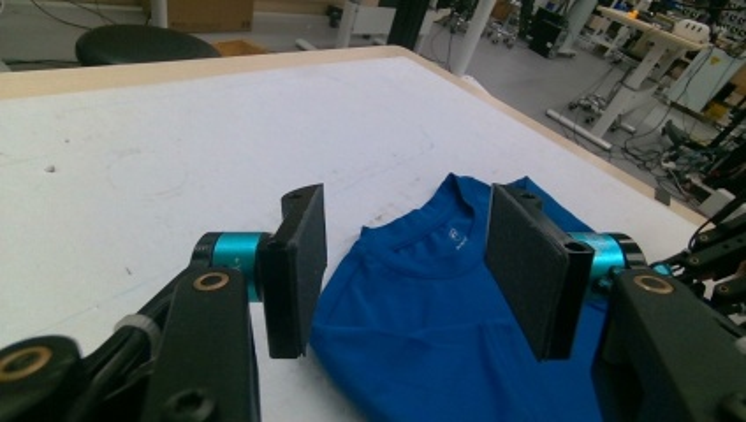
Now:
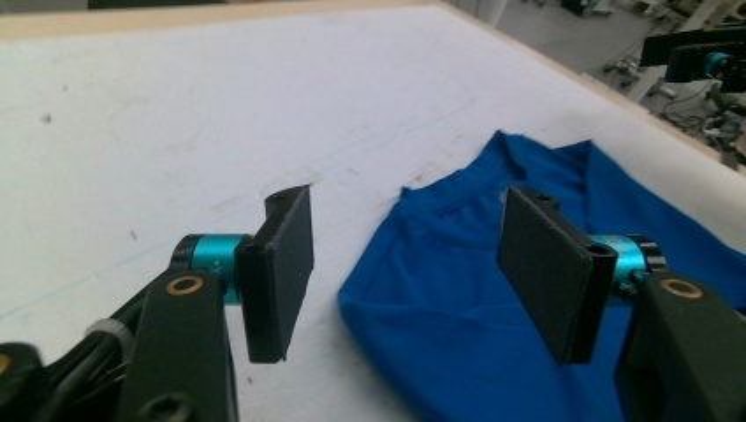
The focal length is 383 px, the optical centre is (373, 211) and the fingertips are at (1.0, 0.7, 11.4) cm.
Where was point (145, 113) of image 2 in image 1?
[138, 162]
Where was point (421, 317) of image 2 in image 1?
[375, 338]
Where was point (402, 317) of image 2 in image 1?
[358, 338]
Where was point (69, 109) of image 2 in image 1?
[71, 160]
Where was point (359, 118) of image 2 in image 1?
[328, 164]
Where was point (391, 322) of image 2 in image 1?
[349, 342]
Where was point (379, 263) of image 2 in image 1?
[340, 292]
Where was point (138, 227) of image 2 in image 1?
[132, 264]
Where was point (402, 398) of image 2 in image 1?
[356, 406]
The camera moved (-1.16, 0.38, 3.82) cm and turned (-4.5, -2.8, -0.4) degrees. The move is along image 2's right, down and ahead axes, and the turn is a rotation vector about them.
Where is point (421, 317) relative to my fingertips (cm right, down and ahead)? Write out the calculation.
Match in image 1: (375, 338)
Lens distortion: small
With the camera's turn undone = (375, 338) rotated by (4.5, 2.8, 0.4) degrees = (393, 306)
Shift in x = 393 - 421 = -28 px
Pixels from centre = 393 - 373 = 20 px
Depth = (focal length × move right - pixels from centre × move ahead) / shift = (383 × (-1.16) - 20 × 3.82) / (-28) = (-444.28 - 76.4) / (-28) = -520.68 / (-28) = 18.6 cm
Right of the camera = (x - centre x) × depth / focal length = (421 - 373) × 18.6 / 383 = 2.3 cm
Down from the camera = (y - centre y) × depth / focal length = (317 - 211) × 18.6 / 383 = 5.1 cm
From the fingertips = (right, down, depth) - fingertips = (2.3, 5.1, 18.6) - (1.0, 0.7, 11.4) = (1.3, 4.4, 7.2) cm
Between the fingers? no
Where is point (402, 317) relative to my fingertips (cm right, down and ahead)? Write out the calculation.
Match in image 1: (358, 338)
Lens distortion: small
With the camera's turn undone = (358, 338) rotated by (4.5, 2.8, 0.4) degrees = (376, 305)
Shift in x = 376 - 402 = -26 px
Pixels from centre = 376 - 373 = 3 px
Depth = (focal length × move right - pixels from centre × move ahead) / shift = (383 × (-1.16) - 3 × 3.82) / (-26) = (-444.28 - 11.46) / (-26) = -455.74 / (-26) = 17.5 cm
Right of the camera = (x - centre x) × depth / focal length = (402 - 373) × 17.5 / 383 = 1.3 cm
Down from the camera = (y - centre y) × depth / focal length = (317 - 211) × 17.5 / 383 = 4.8 cm
From the fingertips = (right, down, depth) - fingertips = (1.3, 4.8, 17.5) - (1.0, 0.7, 11.4) = (0.3, 4.1, 6.1) cm
Between the fingers? no
